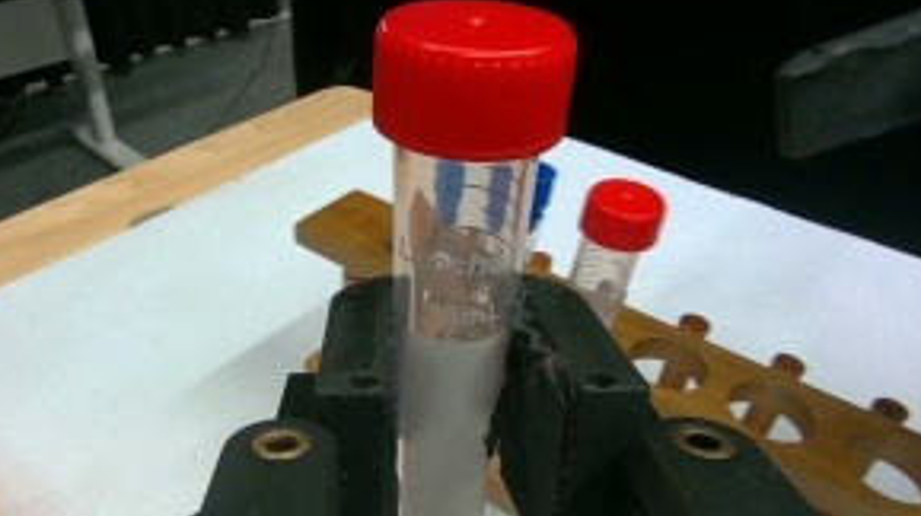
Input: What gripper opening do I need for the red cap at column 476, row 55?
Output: 0.8 in.
